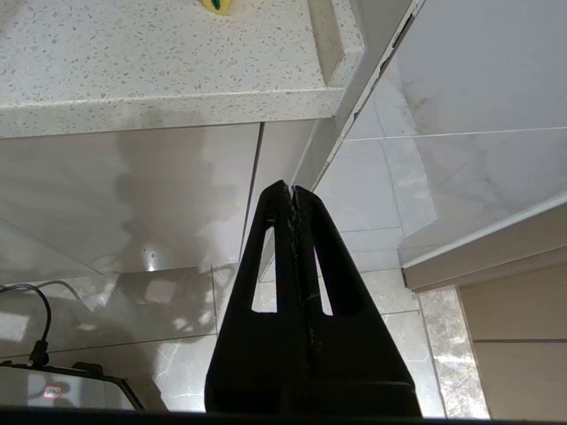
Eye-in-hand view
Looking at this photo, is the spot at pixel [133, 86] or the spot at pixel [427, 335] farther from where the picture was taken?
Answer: spot at pixel [427, 335]
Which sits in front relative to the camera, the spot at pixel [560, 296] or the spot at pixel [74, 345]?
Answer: spot at pixel [560, 296]
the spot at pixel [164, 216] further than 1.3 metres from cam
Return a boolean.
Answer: False
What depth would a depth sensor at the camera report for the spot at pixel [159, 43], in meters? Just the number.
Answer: 0.288
